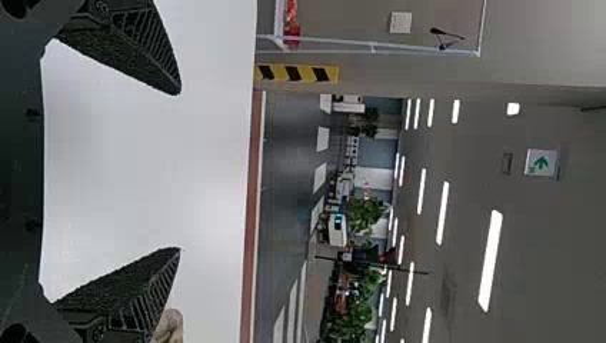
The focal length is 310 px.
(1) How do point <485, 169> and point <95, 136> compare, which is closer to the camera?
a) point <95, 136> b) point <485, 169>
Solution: a) point <95, 136>
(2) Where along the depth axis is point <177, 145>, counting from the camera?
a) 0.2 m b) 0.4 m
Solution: b) 0.4 m
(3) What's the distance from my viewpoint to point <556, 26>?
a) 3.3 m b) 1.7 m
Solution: b) 1.7 m
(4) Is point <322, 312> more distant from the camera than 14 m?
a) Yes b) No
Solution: b) No
